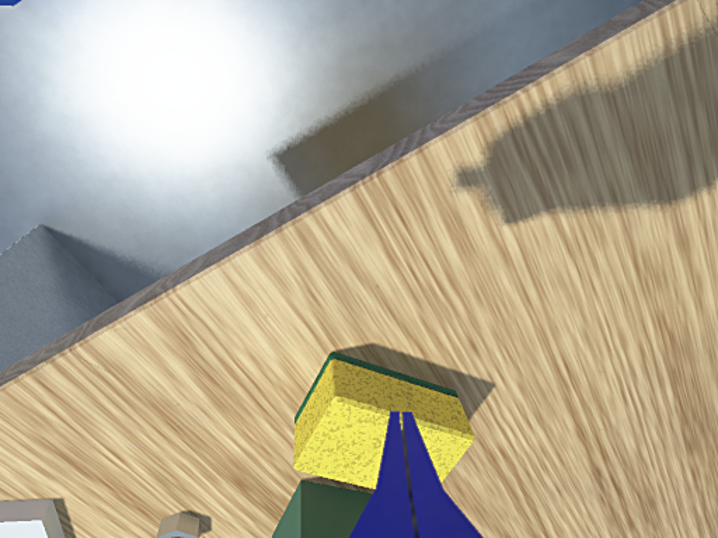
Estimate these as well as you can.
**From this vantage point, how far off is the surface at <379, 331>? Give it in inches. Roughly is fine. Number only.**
11

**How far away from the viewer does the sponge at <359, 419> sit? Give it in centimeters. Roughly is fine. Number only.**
25

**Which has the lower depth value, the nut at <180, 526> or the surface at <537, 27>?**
nut at <180, 526>

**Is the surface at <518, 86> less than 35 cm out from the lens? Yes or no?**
yes

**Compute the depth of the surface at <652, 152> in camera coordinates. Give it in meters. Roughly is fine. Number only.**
0.24

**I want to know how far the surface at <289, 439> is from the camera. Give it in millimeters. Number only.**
302

